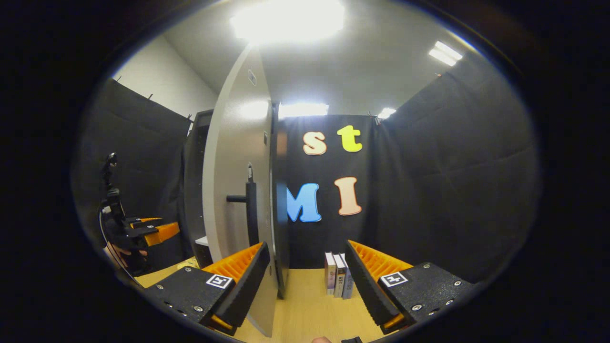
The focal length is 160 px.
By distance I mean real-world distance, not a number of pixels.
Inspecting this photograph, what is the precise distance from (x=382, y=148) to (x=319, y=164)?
20.33 inches

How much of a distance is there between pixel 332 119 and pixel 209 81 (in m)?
2.181

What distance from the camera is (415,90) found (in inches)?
63.29

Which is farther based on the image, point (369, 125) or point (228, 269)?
point (369, 125)

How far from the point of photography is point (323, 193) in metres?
1.029

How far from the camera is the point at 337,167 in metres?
1.083

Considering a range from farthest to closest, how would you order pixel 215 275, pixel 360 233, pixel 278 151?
1. pixel 360 233
2. pixel 278 151
3. pixel 215 275

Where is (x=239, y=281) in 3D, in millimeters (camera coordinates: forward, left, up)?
(68, 43, -79)

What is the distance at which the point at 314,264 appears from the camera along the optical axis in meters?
0.907

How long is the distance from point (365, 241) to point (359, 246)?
992mm

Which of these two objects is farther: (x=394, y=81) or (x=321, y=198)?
(x=394, y=81)

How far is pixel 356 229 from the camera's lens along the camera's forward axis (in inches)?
37.22

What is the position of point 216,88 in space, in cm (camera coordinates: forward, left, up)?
(184.1, 151.2, 167.3)

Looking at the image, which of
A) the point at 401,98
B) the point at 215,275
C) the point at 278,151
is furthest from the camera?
the point at 401,98

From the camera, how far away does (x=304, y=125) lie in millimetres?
1198

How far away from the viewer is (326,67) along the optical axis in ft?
5.362

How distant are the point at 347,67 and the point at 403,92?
106.7 centimetres

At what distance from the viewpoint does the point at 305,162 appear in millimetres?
1095

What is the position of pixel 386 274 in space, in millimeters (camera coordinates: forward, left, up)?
(71, -56, -78)

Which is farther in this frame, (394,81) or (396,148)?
(394,81)

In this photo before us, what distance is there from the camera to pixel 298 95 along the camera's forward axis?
2356 mm

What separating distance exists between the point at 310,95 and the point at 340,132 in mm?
1674

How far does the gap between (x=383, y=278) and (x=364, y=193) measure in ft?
3.380
